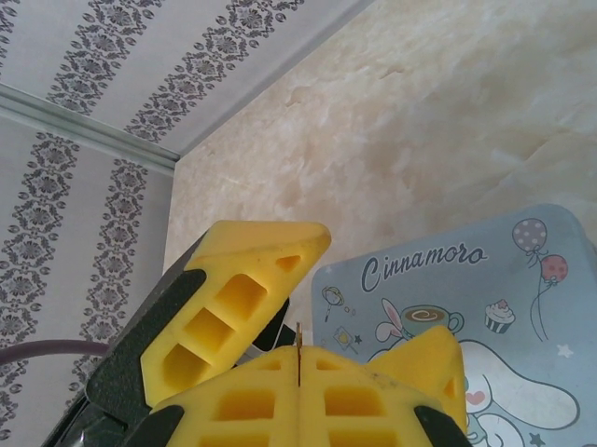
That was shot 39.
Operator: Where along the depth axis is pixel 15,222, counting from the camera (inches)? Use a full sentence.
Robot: Measured from the camera, pixel 15,222 is 23.2 in away.
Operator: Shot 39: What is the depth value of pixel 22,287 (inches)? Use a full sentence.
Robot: Pixel 22,287 has a depth from the camera of 22.6 in.
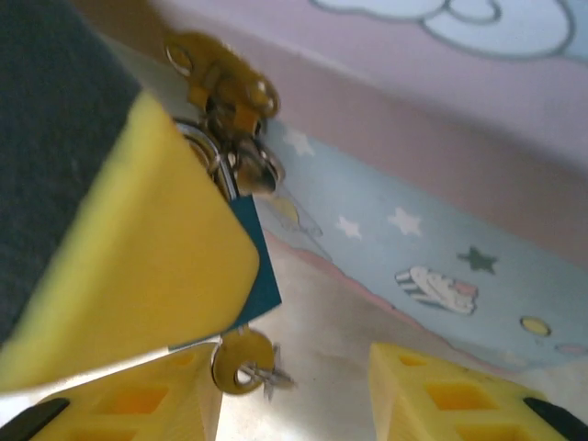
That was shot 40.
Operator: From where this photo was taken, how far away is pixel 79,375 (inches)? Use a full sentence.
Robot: Judging by eye, pixel 79,375 is 1.6 in from the camera.
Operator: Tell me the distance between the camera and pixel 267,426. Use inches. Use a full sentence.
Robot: The z-distance from the camera to pixel 267,426 is 5.3 in.
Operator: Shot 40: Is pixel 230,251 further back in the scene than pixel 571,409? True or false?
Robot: False
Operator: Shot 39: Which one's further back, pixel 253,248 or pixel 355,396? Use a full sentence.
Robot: Comparing pixel 253,248 with pixel 355,396, the object at greater depth is pixel 253,248.
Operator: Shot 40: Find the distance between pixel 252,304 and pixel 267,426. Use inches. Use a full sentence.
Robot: The 3D distance between pixel 252,304 and pixel 267,426 comes to 3.4 in.
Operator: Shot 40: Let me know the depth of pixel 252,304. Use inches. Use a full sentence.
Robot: From the lens, pixel 252,304 is about 2.9 in away.
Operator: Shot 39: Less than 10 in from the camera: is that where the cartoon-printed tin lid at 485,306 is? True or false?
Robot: True
